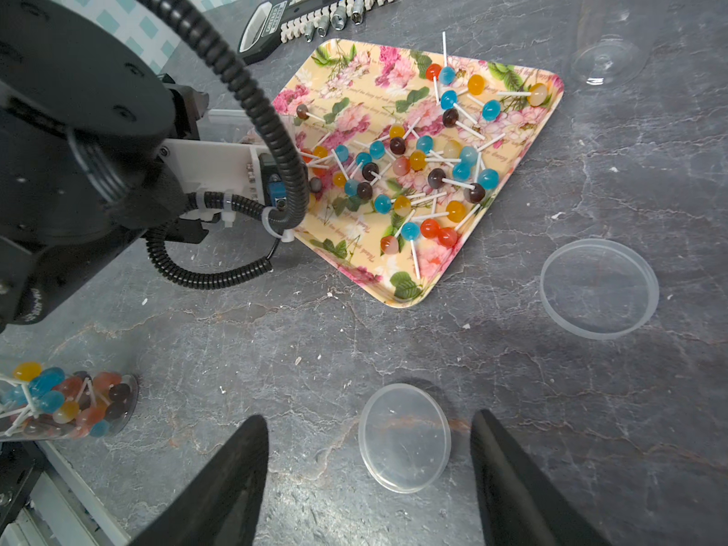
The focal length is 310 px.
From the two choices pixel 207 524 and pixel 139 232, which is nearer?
pixel 207 524

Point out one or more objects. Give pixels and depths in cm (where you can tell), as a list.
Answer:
- clear lid (403, 437)
- tray (361, 265): 25.1 cm

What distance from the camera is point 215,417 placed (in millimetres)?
256

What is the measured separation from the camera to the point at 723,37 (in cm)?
20.8

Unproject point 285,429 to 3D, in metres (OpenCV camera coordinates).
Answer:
(-0.057, 0.107, 0.228)

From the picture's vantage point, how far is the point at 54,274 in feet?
0.457

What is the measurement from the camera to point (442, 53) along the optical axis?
0.311 m

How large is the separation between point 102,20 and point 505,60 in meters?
0.774

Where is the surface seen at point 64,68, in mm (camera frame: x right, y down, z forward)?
(-94, -60, 95)

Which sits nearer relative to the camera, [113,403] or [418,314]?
[418,314]

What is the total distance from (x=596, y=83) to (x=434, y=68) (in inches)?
5.33

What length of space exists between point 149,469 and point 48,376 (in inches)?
4.22

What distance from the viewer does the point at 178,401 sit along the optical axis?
0.278 meters

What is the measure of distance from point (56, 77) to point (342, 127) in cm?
25.3

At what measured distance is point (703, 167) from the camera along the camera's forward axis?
0.607ft

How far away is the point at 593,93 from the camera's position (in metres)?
0.231

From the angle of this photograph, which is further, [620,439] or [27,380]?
[27,380]

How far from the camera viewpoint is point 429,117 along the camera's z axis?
27.8cm
